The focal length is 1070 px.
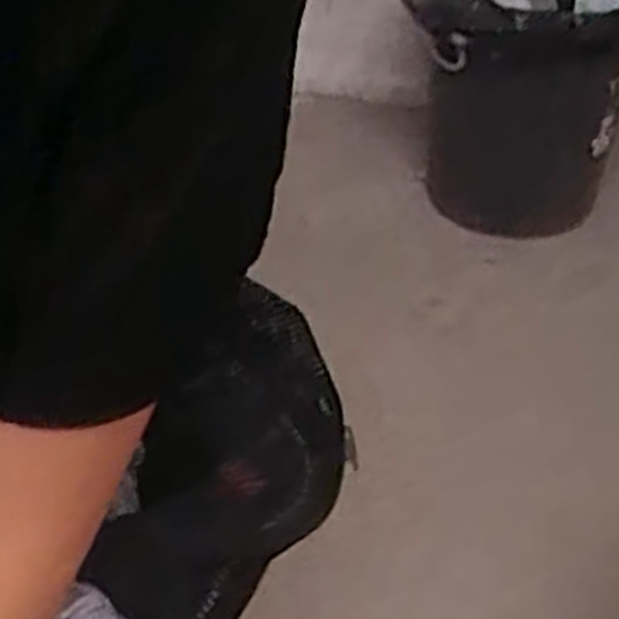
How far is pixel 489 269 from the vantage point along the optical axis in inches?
50.59

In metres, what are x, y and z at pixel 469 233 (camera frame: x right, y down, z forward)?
(0.194, -0.091, 1.312)

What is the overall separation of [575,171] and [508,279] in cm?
14.4

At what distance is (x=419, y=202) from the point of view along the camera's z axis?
1.32 m

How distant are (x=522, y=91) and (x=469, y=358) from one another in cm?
31.6

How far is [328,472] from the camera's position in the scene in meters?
0.54

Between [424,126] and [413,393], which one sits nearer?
[413,393]

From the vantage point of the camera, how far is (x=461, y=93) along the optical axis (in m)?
1.32

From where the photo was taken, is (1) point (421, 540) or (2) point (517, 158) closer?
(1) point (421, 540)

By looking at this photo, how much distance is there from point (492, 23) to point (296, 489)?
2.397 feet

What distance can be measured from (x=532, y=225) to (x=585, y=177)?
0.262 feet

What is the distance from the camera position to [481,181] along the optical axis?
129.8 centimetres

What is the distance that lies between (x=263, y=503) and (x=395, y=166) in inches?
34.45

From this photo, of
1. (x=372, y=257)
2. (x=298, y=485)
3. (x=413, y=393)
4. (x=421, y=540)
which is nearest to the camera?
(x=298, y=485)

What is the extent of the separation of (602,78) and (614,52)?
28mm

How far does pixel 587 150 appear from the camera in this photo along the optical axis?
1.22 m

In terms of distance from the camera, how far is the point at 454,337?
1252mm

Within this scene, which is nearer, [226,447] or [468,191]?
[226,447]

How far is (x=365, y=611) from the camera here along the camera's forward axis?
89.9 centimetres

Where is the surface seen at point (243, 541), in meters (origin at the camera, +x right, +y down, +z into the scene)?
(-0.031, 0.109, 0.498)

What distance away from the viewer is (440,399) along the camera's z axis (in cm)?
116.5

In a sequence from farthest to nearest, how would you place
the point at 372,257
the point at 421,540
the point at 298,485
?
1. the point at 372,257
2. the point at 421,540
3. the point at 298,485

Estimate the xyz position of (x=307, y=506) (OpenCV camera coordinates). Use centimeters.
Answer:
(-0.1, 9.7, 52.3)
